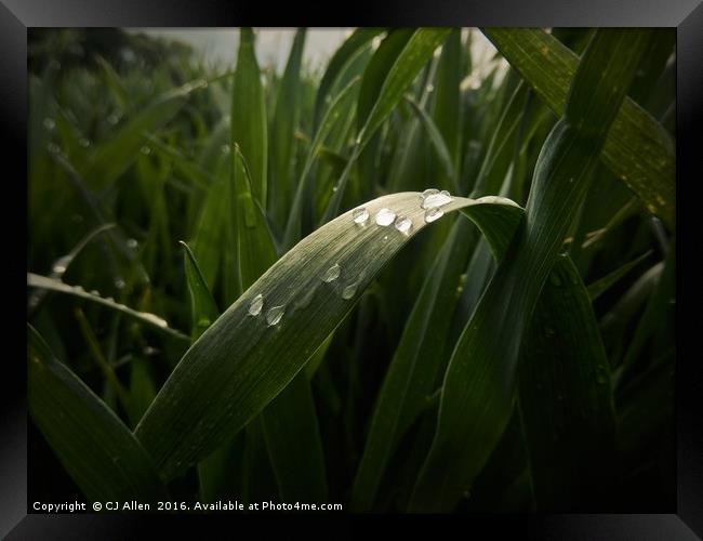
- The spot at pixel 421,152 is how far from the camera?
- approximately 269 mm
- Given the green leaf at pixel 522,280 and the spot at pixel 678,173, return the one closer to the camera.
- the green leaf at pixel 522,280
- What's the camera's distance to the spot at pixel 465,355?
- approximately 192 mm
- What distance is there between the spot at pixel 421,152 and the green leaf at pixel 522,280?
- approximately 92 mm
